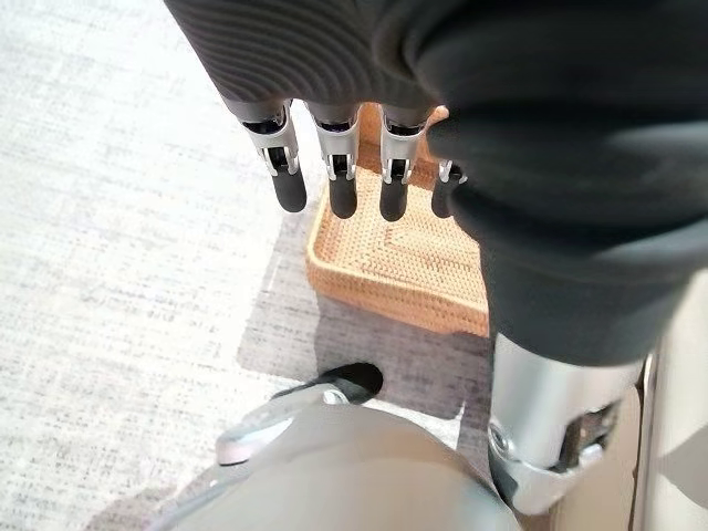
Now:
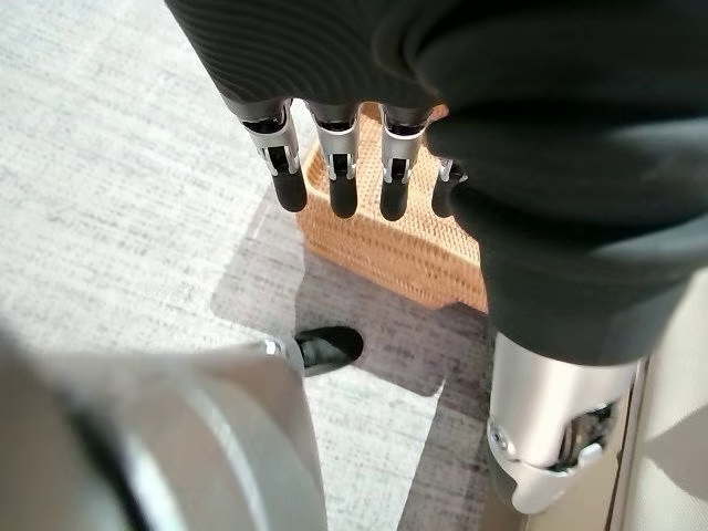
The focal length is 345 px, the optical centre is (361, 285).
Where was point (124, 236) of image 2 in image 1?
[152, 305]
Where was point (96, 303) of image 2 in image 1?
[135, 372]
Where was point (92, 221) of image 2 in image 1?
[121, 296]
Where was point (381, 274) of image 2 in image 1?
[391, 312]
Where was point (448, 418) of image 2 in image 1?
[472, 438]
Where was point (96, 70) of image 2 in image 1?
[105, 152]
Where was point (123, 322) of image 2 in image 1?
[161, 386]
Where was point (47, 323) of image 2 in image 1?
[93, 396]
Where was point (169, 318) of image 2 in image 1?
[202, 376]
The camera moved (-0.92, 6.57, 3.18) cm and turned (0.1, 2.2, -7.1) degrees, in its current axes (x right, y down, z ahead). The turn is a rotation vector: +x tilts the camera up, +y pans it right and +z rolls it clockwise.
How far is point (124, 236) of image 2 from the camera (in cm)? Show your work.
In image 1: (152, 305)
Lens distortion: small
Without the rotation = (152, 305) rotated by (-0.1, -2.2, 7.1) degrees = (133, 279)
Parallax in y = 279 − 236 = 43 px
Pixels from centre = 279 − 285 = -6 px
Depth = (focal length × move down − pixels from centre × move ahead) / parallax = (345 × 6.57 − (-6) × 3.18) / 43 = (2266.65 − (-19.08)) / 43 = 2285.73 / 43 = 53.2 cm
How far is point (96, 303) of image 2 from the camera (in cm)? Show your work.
In image 1: (135, 372)
Lens distortion: small
Without the rotation = (135, 372) rotated by (-0.1, -2.2, 7.1) degrees = (106, 345)
Parallax in y = 345 − 303 = 42 px
Pixels from centre = 345 − 285 = 60 px
Depth = (focal length × move down − pixels from centre × move ahead) / parallax = (345 × 6.57 − 60 × 3.18) / 42 = (2266.65 − 190.8) / 42 = 2075.85 / 42 = 49.4 cm
